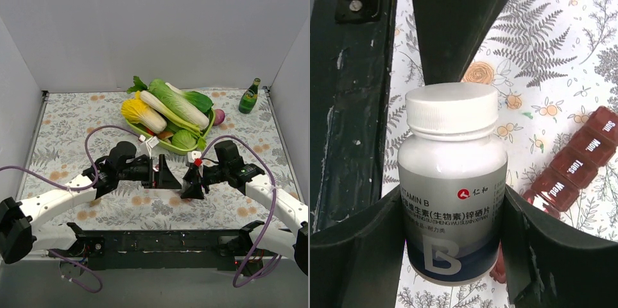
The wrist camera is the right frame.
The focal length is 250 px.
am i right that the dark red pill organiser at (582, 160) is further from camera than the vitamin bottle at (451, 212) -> yes
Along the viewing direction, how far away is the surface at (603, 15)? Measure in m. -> about 0.317 m
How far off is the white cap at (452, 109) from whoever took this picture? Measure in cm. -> about 9.2 cm
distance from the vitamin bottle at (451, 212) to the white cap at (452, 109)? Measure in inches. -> about 1.6 in
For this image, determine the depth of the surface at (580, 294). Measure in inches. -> about 2.2 in
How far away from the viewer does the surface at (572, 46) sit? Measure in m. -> about 0.309 m
